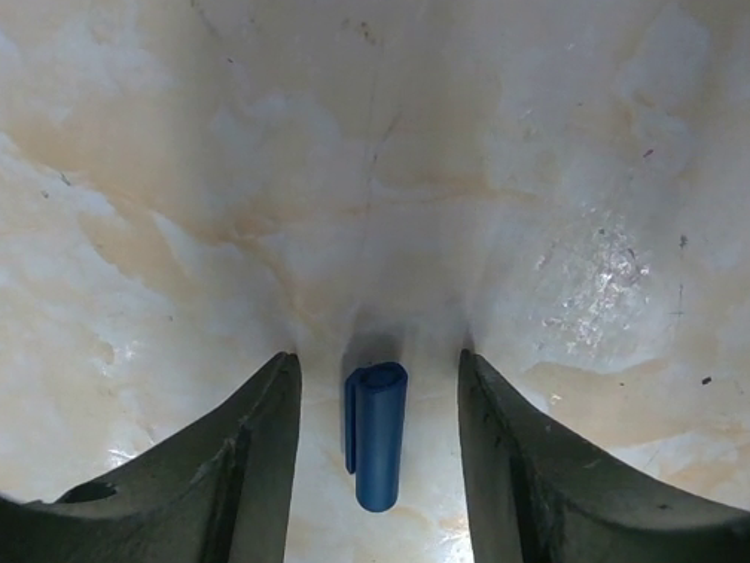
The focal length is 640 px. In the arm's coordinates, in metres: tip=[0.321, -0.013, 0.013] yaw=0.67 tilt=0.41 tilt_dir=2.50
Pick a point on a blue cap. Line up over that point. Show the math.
Blue cap: pixel (378, 383)
Spot straight below the gripper: (378, 371)
Error right in the image: about 0.001 m
Error up in the image: about -0.001 m
Image right, in the arm's axes = (cos(yaw), sin(yaw)) = (cos(0.67), sin(0.67)) = (0.784, 0.621)
Image up, in the arm's axes = (-sin(yaw), cos(yaw)) = (-0.621, 0.784)
Move = error right * image right + error up * image up = 0.001 * (0.784, 0.621) + (-0.001) * (-0.621, 0.784) = (0.001, 0.000) m
New position = tip + move = (0.321, -0.013) + (0.001, 0.000) = (0.322, -0.013) m
Length of the move = sqrt(0.001^2 + 0.000^2) = 0.001 m
Already lined up (within 0.02 m)? 0.001 < 0.02, so yes
